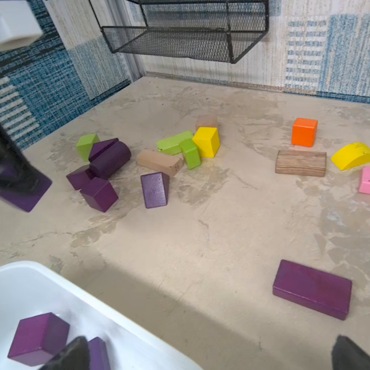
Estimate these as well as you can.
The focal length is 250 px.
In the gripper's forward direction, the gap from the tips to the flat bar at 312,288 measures 0.098 m.
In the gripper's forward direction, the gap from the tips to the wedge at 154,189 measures 0.236 m.
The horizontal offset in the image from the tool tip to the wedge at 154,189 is 0.076 m left.
